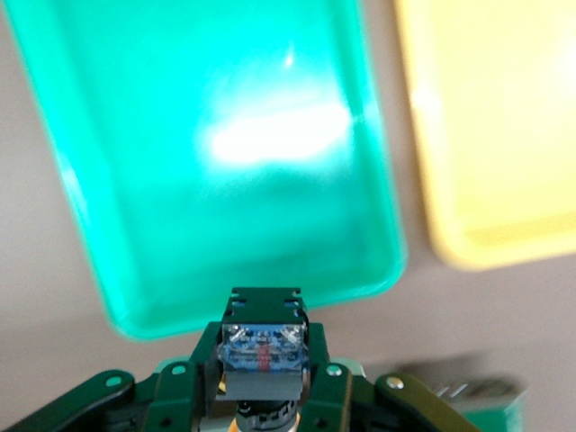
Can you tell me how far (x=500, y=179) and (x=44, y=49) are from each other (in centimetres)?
38.1

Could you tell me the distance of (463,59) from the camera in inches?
10.76

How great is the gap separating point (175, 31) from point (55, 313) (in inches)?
10.72

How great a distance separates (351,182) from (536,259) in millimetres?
177

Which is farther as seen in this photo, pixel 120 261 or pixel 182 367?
pixel 120 261

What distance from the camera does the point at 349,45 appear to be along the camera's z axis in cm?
25.9

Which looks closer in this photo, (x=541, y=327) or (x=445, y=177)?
(x=445, y=177)

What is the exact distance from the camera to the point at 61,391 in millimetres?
334

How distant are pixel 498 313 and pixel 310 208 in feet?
0.640

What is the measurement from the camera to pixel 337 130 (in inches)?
11.21

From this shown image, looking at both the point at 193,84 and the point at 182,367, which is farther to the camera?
the point at 193,84

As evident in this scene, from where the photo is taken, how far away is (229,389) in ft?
0.456

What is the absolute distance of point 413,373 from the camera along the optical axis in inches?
12.70

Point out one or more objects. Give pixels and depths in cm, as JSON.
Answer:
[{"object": "yellow-capped push-button", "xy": [262, 360], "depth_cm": 13.7}]

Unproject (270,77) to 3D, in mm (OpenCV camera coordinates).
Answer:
(-16, -112, 279)

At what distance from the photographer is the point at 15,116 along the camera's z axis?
11.37 inches

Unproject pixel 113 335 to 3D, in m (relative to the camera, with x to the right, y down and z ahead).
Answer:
(-0.165, 0.110, 0.322)

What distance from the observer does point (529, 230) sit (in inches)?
11.44
